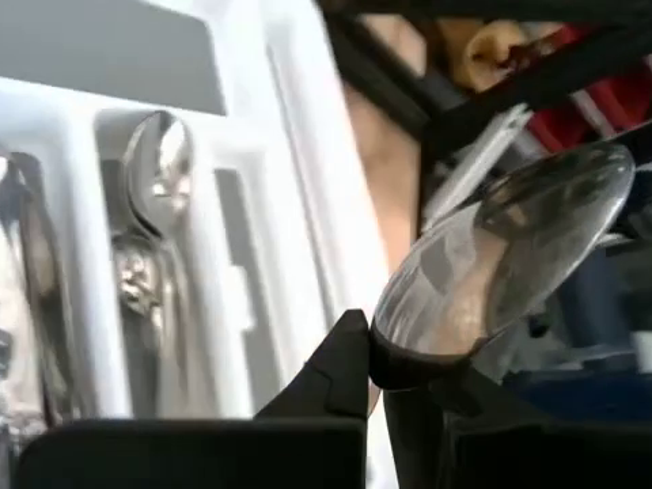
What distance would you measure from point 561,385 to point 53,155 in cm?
124.7

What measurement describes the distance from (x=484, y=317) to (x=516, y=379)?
123.6 cm

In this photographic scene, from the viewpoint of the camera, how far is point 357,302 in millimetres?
322

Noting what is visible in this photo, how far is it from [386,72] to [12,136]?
0.34 meters

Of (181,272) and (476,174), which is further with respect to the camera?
(476,174)

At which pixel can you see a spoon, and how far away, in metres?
(507, 251), 0.084 metres

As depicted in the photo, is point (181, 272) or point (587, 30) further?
point (587, 30)

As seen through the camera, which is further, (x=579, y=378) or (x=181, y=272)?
(x=579, y=378)

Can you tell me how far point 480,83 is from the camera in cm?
123.6

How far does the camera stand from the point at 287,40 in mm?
334

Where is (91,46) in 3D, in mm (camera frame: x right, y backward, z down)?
(-140, -261, -118)

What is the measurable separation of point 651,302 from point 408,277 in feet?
7.05

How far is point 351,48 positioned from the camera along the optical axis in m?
0.42

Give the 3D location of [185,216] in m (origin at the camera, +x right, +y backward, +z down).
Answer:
(-0.080, -0.249, -0.016)

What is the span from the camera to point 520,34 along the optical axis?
3.930 feet

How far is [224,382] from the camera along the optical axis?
23.7 cm

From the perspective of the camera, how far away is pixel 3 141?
8.22 inches

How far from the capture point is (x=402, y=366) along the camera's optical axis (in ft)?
0.26
